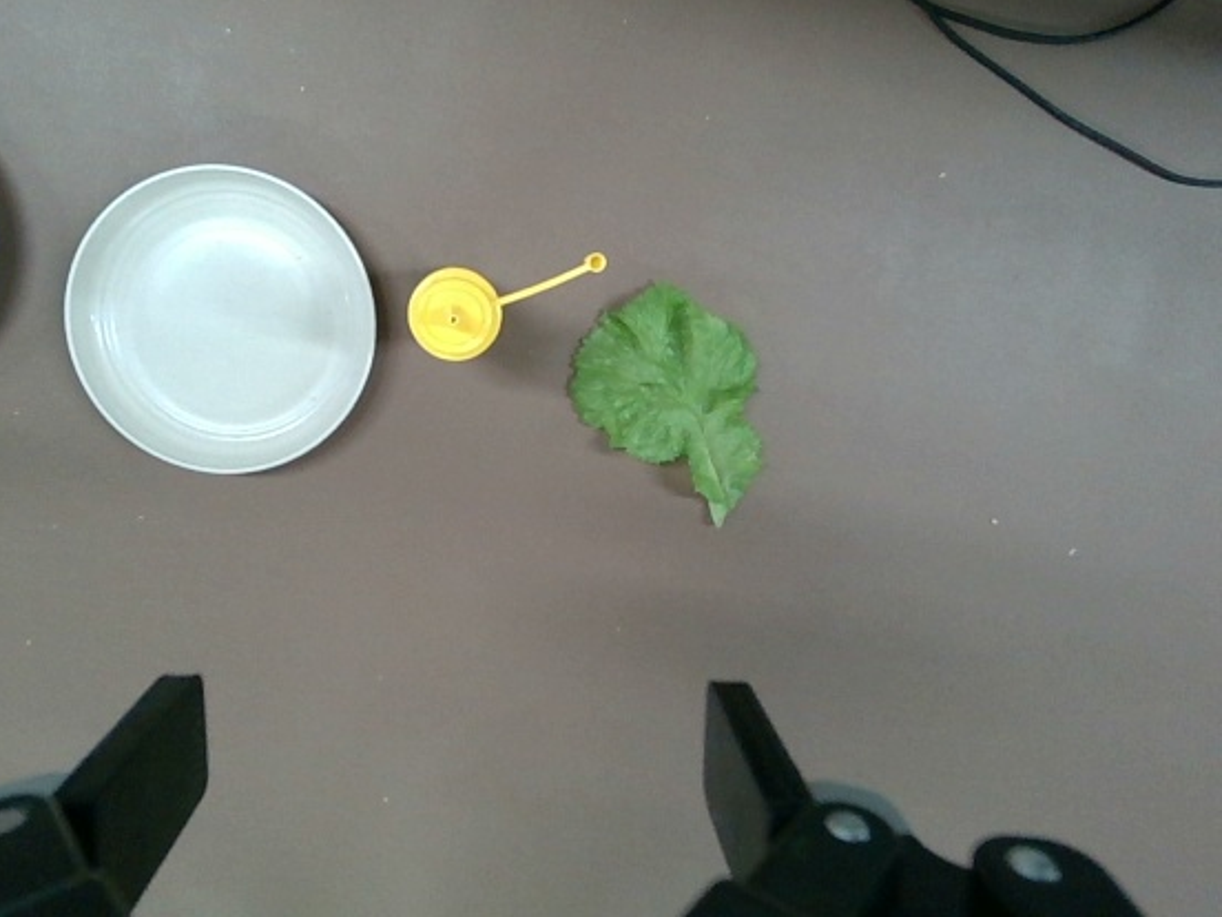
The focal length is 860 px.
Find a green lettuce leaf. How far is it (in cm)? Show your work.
Position in the image: (663, 373)
Opposite edges: (593, 326), (760, 451)
Size in pixels = sqrt((760 - 593)**2 + (451 - 326)**2) = 209 px
True size ~ 14.4 cm
Distance = focal length * true size / size in pixels = 860 * 14.4 / 209 = 59.3 cm
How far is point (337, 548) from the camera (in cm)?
60.0
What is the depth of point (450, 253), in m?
0.574
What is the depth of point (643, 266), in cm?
58.1
